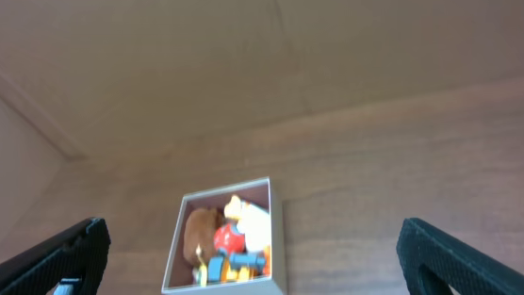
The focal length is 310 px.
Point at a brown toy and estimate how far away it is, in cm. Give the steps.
Pixel: (204, 221)
Edge pixels: (195, 266), (207, 208)
Size in the image = sqrt((207 - 195)^2 + (266 - 208)^2) = 59 px
Actual size: about 10.7 cm
Distance from the camera = focal length * actual size / size in the image = 310 * 10.7 / 59 = 56.2 cm
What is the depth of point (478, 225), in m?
0.483
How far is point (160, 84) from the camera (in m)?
0.840
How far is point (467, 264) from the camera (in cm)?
6.4
